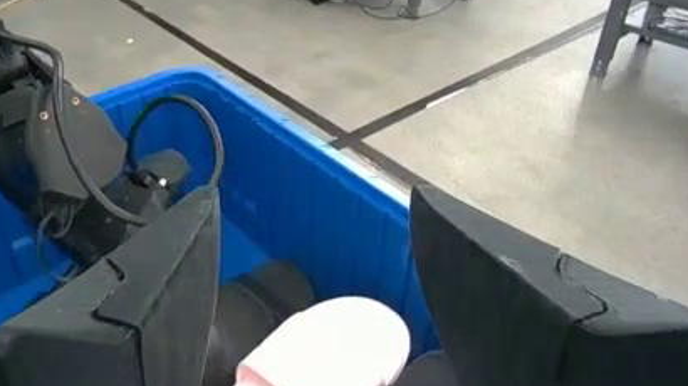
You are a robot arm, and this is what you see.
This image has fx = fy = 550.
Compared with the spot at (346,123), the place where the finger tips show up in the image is lower.
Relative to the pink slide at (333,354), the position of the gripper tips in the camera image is higher.
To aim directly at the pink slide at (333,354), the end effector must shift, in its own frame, down.
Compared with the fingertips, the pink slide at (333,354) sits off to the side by 3.5 cm to the right.
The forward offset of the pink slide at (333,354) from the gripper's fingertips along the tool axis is 24.7 cm.
